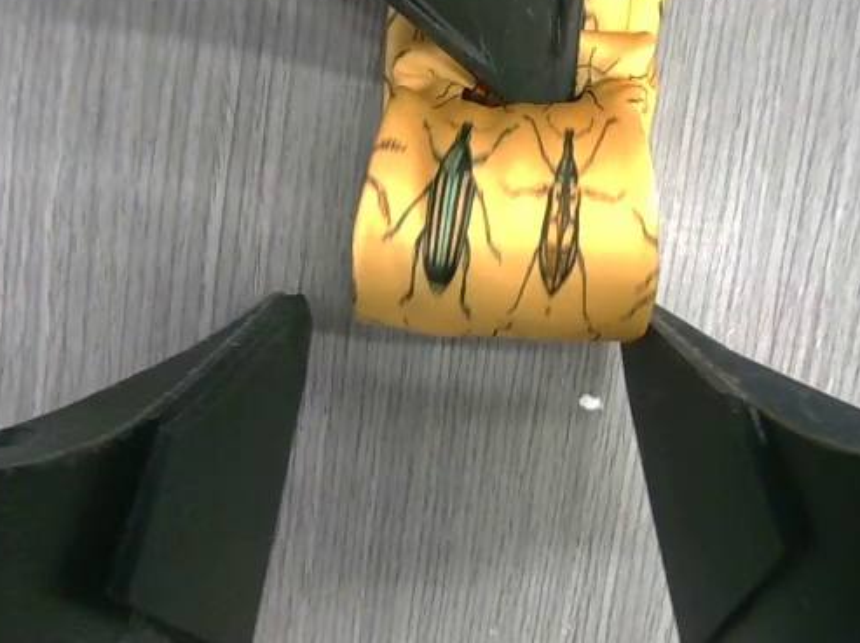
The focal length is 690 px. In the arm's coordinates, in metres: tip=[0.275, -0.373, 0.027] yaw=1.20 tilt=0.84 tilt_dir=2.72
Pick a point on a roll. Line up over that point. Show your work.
Roll: at (508, 243)
Spot straight below the gripper: (464, 312)
Offset right in the picture ≈ 0.006 m
Offset up in the picture ≈ 0.016 m
Picture right, in the arm's axes = (cos(yaw), sin(yaw)) = (cos(1.20), sin(1.20)) = (0.362, 0.932)
Picture up, in the arm's axes = (-sin(yaw), cos(yaw)) = (-0.932, 0.362)
Move = offset right · picture right + offset up · picture up = 0.006 · (0.362, 0.932) + 0.016 · (-0.932, 0.362) = (-0.013, 0.011) m
New position = tip + move = (0.275, -0.373) + (-0.013, 0.011) = (0.262, -0.362) m
Length of the move = √((-0.013)² + 0.011²) = 0.017 m
Lined up before moving (within 0.02 m)? 0.017 < 0.02, so yes
